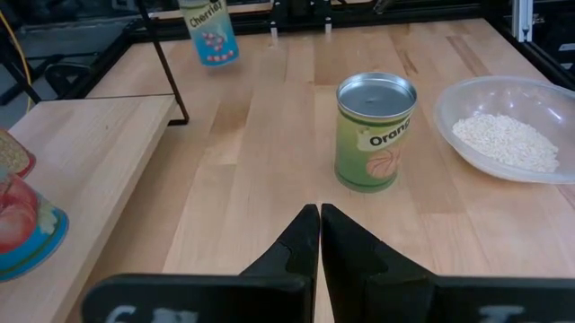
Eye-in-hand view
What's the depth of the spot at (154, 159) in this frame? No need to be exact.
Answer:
Approximately 36 cm.
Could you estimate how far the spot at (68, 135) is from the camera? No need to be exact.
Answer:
Approximately 34 cm.
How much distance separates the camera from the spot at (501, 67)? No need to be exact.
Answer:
Approximately 44 cm.
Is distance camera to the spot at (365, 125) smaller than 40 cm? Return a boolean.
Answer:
True
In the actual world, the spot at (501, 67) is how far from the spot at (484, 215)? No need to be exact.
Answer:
Approximately 29 cm.
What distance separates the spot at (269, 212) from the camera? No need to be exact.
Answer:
Approximately 29 cm.
